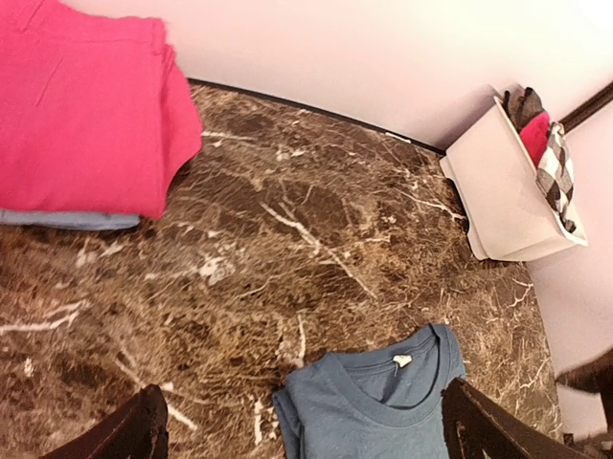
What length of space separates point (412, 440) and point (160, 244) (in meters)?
0.315

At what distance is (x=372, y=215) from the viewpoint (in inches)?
16.77

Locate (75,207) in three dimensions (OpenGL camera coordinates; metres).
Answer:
(-0.168, 0.017, -0.208)

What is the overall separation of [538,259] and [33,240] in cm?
90.4

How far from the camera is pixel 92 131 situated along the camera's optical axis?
219 millimetres

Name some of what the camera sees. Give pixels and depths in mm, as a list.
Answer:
- pink cloth [81, 105]: 220 mm

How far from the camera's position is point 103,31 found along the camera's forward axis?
258mm

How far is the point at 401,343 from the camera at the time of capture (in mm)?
343

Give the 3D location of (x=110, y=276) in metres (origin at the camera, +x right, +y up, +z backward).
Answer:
(-0.156, -0.038, -0.242)

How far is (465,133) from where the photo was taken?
20.95 inches

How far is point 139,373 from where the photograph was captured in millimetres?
221

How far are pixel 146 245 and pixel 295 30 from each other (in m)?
0.311

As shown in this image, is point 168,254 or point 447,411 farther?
point 168,254

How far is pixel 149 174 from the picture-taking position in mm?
233

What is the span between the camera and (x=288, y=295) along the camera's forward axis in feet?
1.042

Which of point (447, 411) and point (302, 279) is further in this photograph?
point (302, 279)

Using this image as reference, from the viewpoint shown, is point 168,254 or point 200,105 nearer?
point 168,254

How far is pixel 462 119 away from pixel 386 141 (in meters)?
0.193
